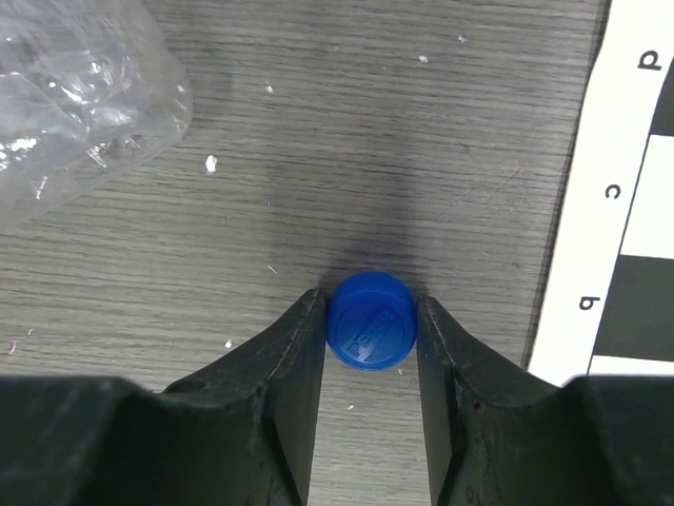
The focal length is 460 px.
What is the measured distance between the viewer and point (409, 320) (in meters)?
0.14

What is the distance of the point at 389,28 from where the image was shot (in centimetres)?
12.6

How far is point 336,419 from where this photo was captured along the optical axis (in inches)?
6.65

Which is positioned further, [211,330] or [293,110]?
[211,330]

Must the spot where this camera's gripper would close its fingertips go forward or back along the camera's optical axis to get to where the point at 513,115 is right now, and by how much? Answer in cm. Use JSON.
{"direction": "back", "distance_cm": 2.0}

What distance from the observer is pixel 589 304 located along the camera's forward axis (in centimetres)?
14.3

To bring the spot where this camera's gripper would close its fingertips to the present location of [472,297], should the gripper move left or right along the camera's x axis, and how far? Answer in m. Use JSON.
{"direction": "right", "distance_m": 0.034}

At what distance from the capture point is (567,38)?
4.76 inches

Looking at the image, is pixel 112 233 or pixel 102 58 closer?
pixel 102 58

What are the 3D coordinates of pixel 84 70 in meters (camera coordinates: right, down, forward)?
(-0.049, -0.036, 0.094)

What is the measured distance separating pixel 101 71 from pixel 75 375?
0.12 metres

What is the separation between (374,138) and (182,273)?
77 mm

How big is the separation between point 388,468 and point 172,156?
13.6 cm

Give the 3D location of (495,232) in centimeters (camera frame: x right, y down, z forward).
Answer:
(5.0, -0.7, 14.0)

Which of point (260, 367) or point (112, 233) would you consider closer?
point (260, 367)

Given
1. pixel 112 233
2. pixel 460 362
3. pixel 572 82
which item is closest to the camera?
pixel 460 362

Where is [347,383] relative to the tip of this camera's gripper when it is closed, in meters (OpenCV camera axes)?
(-0.007, 0.029, 0.014)

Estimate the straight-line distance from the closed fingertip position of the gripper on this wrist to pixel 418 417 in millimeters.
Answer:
50

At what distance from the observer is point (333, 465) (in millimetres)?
176

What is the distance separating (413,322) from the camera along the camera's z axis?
141mm

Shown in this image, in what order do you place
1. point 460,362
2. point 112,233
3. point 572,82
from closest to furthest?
1. point 460,362
2. point 572,82
3. point 112,233

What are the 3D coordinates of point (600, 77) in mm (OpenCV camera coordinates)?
(75, -50, 122)

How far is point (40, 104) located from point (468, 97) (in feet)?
0.34

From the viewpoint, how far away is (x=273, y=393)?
0.272 ft

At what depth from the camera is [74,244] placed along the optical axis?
0.16m

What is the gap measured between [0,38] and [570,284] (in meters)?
0.15

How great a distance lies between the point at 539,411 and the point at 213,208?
0.12 meters
